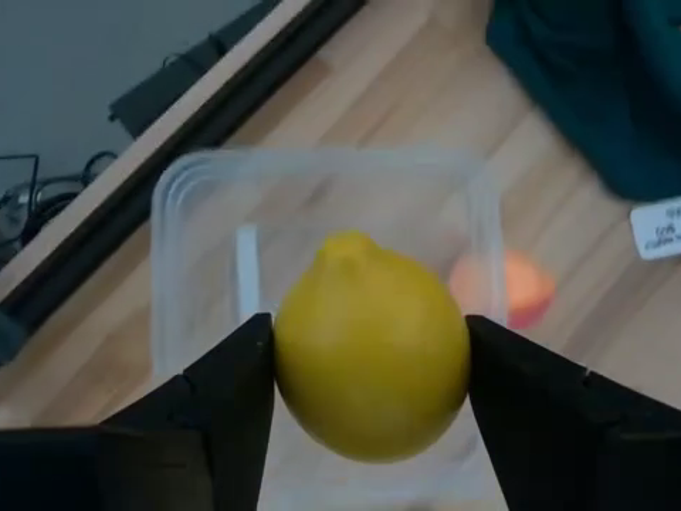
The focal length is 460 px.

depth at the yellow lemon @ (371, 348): 8 cm
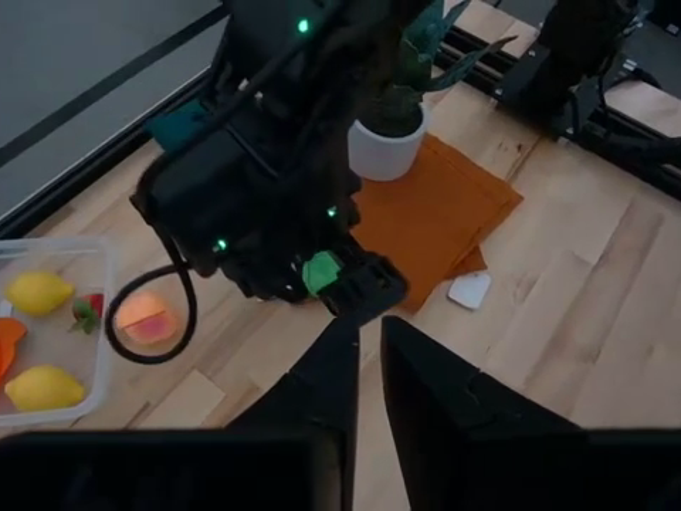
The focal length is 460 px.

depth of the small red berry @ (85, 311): 45 cm
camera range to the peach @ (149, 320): 43 cm
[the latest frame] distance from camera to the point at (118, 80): 183 cm
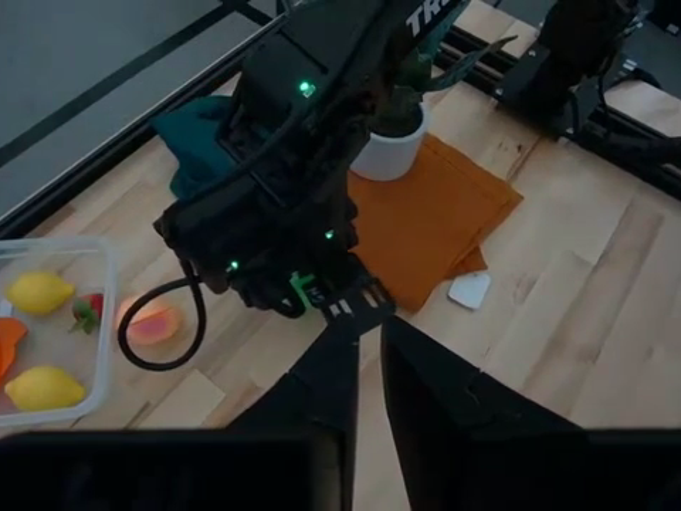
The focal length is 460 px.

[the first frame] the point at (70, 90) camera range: 114 cm
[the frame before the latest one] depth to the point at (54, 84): 179 cm
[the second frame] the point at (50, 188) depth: 52 cm
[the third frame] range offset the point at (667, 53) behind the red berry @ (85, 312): 168 cm
